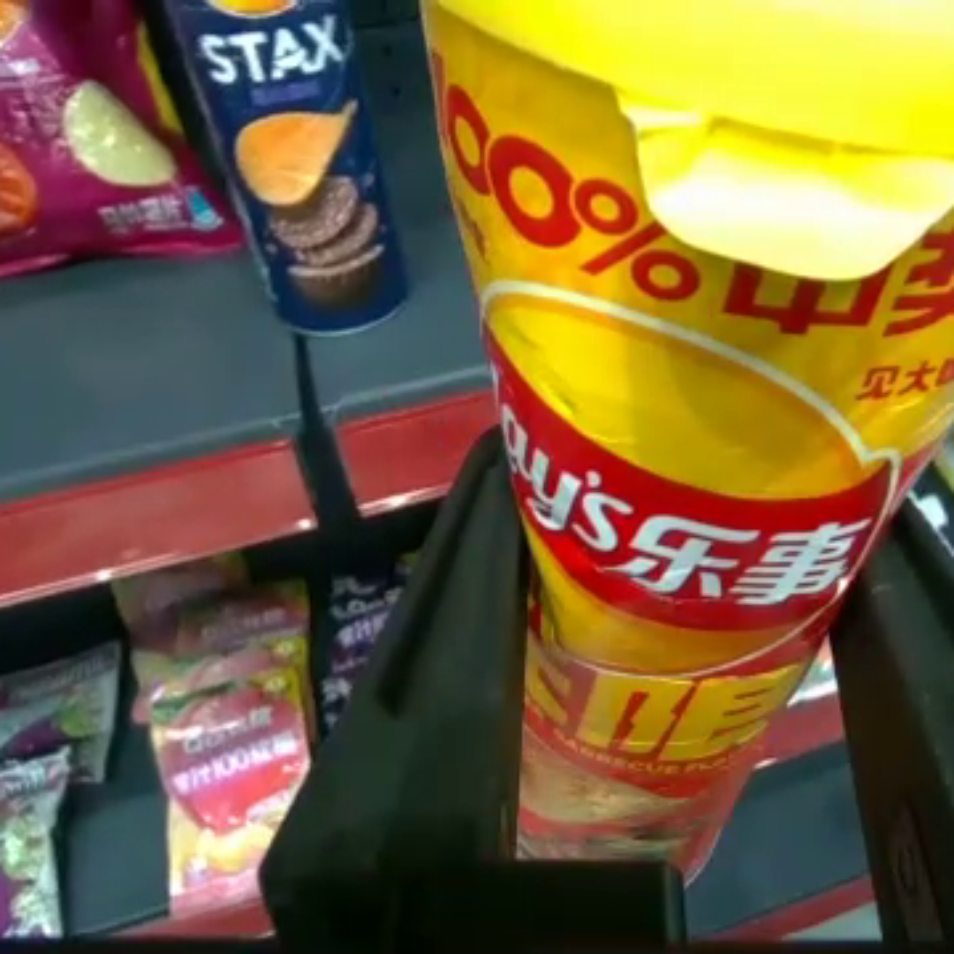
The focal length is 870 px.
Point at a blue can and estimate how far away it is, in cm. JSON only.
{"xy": [268, 49], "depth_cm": 30.7}
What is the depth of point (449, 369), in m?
0.368
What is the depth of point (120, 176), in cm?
41.8
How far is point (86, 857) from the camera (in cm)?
65.3
